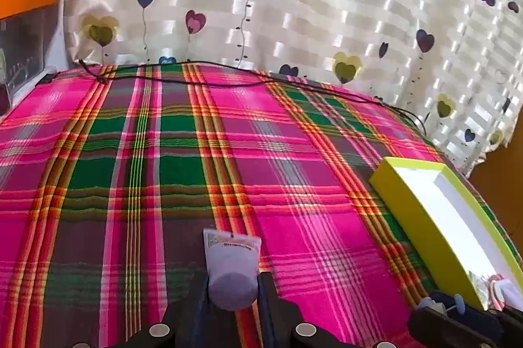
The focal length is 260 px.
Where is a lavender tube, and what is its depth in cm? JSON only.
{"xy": [232, 266], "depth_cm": 11.7}
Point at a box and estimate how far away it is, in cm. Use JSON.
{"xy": [415, 212], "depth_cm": 19.9}
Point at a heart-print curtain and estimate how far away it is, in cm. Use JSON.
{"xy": [301, 4], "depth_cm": 36.8}
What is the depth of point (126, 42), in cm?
38.2
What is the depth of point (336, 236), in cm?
19.5
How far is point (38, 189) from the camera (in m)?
0.169
